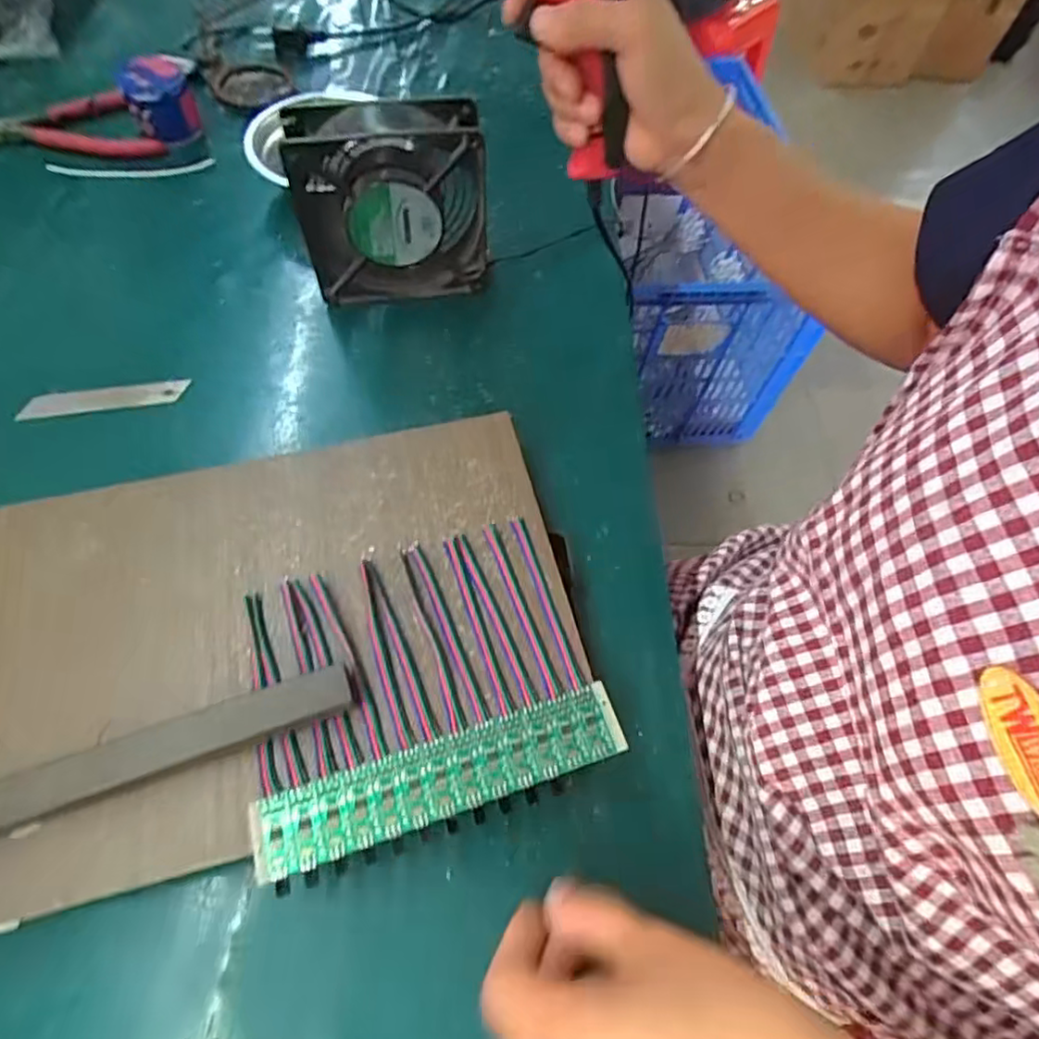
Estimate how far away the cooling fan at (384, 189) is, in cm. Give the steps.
Endpoints: (291, 201), (486, 201)
Actual size ~ 13.2 cm
Size in pixels = 486 - 291 = 195 px
Focal length ~ 630 px
Distance from the camera = focal length * actual size / size in pixels = 630 * 13.2 / 195 = 42.6 cm
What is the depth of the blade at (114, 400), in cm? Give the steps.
Endpoints: (20, 409), (186, 390)
Actual size ~ 10.9 cm
Size in pixels = sqrt((186 - 20)**2 + (409 - 390)**2) = 167 px
Distance from the camera = focal length * actual size / size in pixels = 630 * 10.9 / 167 = 41.1 cm
